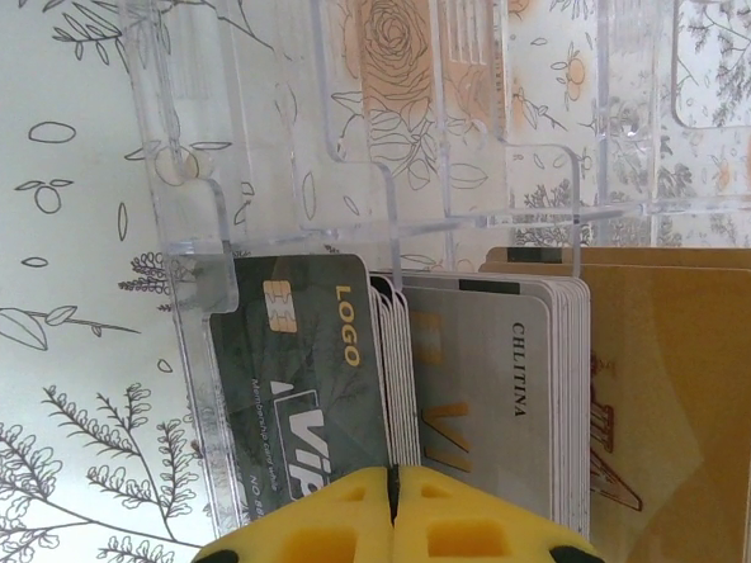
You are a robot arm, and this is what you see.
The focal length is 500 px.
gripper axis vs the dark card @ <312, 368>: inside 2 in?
yes
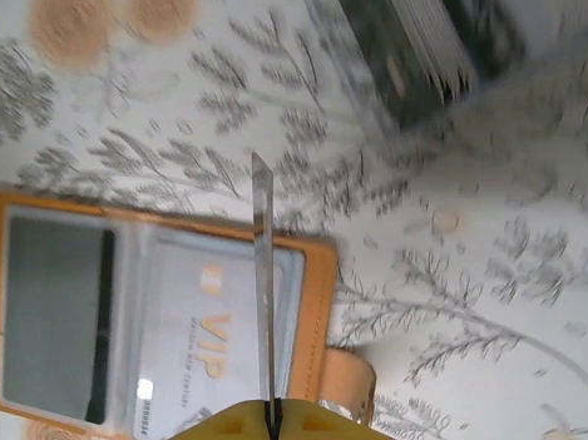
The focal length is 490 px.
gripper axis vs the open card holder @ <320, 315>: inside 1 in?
no
